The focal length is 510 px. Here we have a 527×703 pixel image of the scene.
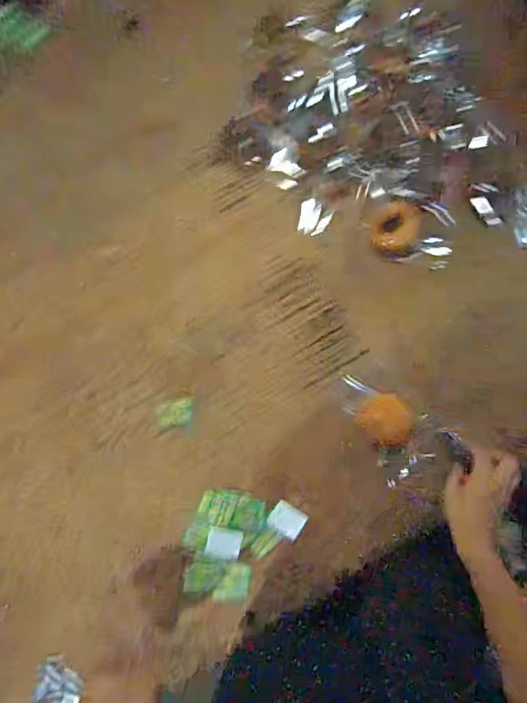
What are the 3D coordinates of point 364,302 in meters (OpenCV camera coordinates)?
(0.160, -0.077, 0.804)

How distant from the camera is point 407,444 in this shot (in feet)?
2.483

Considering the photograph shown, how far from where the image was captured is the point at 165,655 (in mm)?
727

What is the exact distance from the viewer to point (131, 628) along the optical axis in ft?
2.407

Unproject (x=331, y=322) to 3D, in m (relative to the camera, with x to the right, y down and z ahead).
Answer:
(0.110, -0.046, 0.821)

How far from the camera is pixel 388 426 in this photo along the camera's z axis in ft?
2.546

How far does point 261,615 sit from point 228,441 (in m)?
0.255

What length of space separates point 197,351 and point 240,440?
15.5 centimetres

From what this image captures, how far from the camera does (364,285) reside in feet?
2.652

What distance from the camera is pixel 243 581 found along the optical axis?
2.499 feet

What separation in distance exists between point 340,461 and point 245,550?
19.3cm

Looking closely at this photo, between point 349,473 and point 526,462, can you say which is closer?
point 526,462

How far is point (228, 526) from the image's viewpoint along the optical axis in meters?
0.782

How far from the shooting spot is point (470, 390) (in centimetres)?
72.4

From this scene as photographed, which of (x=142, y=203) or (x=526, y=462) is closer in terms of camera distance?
(x=526, y=462)

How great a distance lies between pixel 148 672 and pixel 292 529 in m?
0.264

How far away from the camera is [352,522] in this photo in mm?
767

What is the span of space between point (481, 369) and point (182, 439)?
461mm

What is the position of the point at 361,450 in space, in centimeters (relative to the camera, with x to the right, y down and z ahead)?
(15.2, 15.5, 78.5)

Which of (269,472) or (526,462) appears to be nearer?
(526,462)

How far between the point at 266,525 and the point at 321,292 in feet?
1.214
